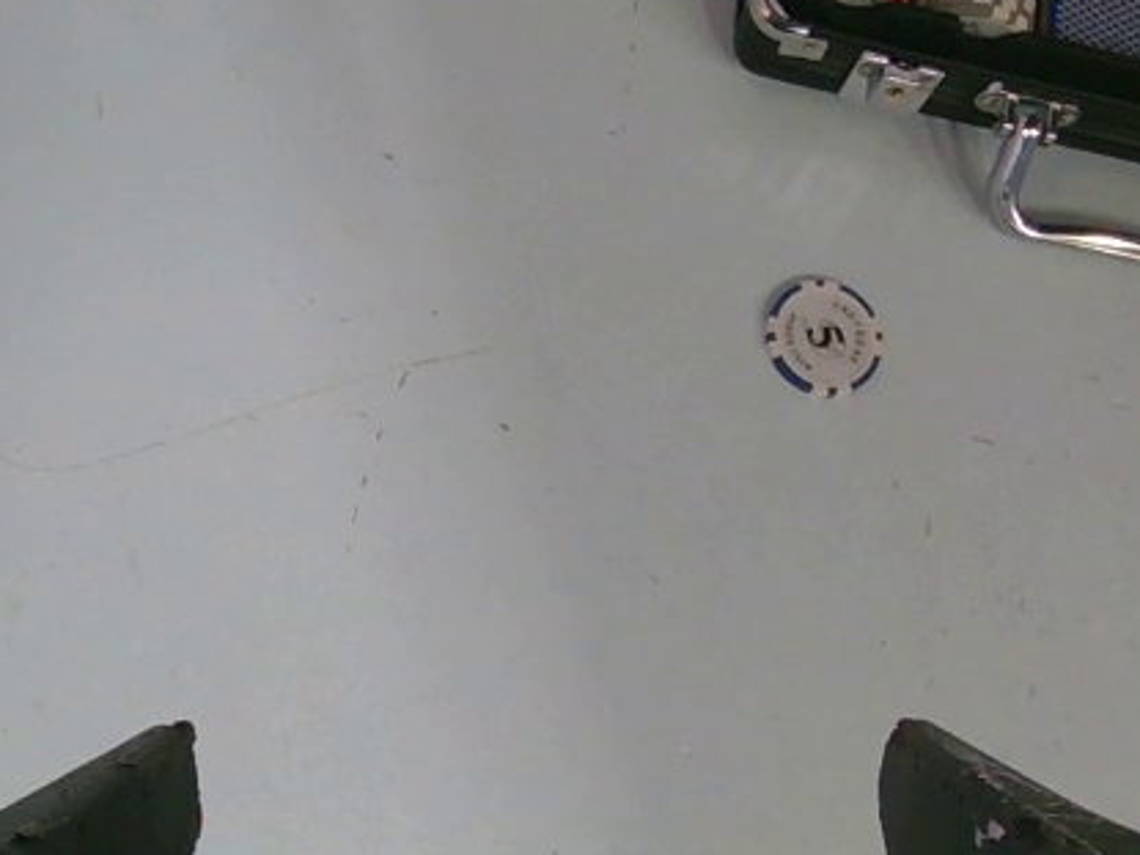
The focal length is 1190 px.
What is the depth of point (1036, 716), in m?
0.383
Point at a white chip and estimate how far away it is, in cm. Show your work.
Position in the image: (825, 342)
Endpoints: (778, 293), (865, 380)
Size in pixels = sqrt((865 - 778)^2 + (380 - 293)^2) = 123 px
Real size: about 4.1 cm
Depth = focal length * real size / size in pixels = 1190 * 4.1 / 123 = 39.7 cm
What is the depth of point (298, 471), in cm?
35.7
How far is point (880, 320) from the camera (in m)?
0.396
